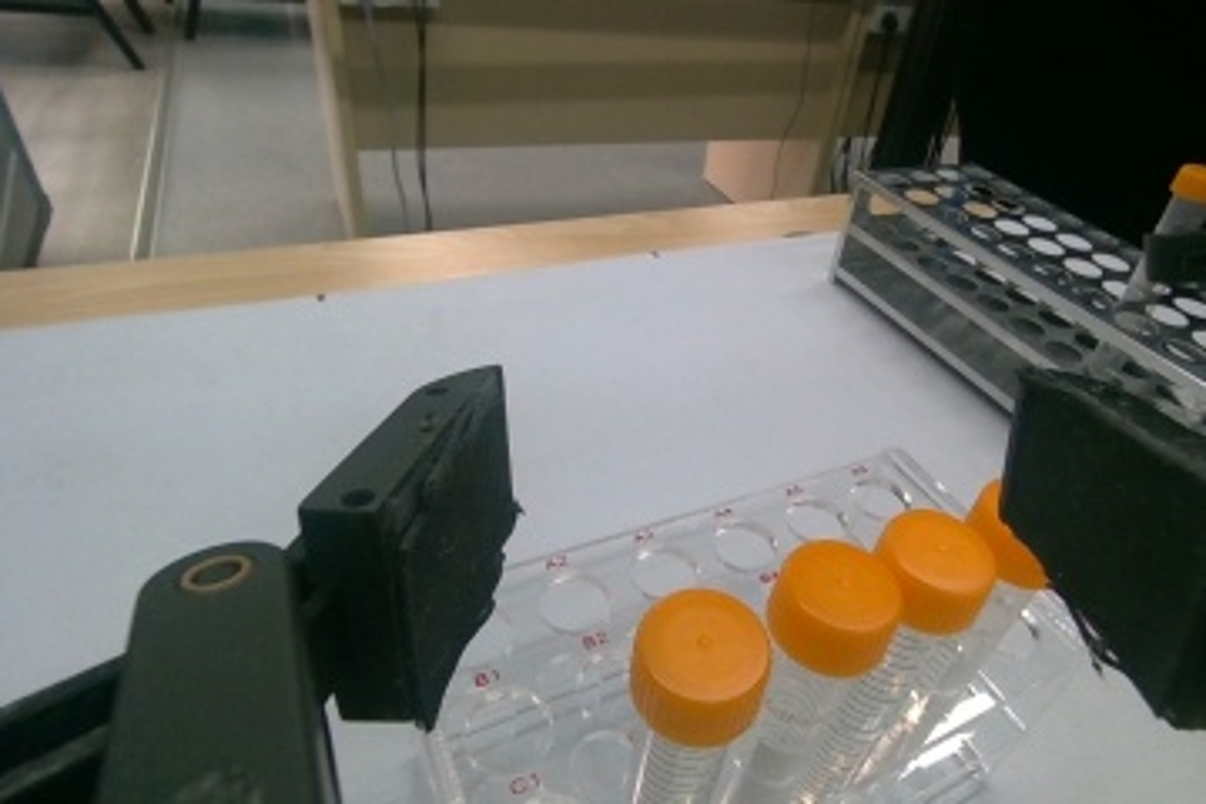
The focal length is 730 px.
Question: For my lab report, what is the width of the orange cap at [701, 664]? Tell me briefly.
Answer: About 20 millimetres.

